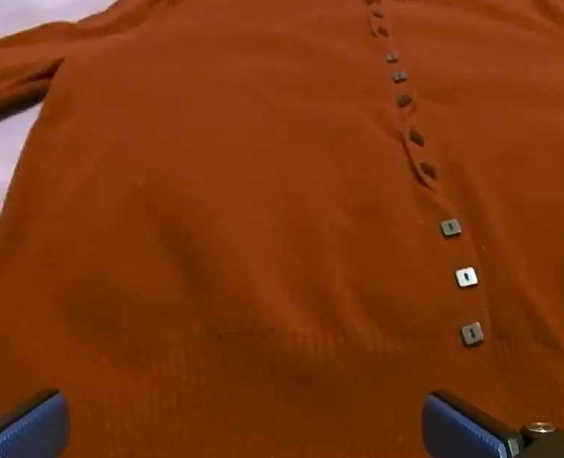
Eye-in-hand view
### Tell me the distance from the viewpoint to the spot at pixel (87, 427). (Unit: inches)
Approx. 8.2in

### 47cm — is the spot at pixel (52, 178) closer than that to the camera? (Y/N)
Y

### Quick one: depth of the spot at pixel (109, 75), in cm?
Approx. 37.0cm

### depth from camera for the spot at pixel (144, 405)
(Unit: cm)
Approx. 21.7cm

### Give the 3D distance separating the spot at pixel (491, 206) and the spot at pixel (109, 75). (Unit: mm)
Approx. 267mm

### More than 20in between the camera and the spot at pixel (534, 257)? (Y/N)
N

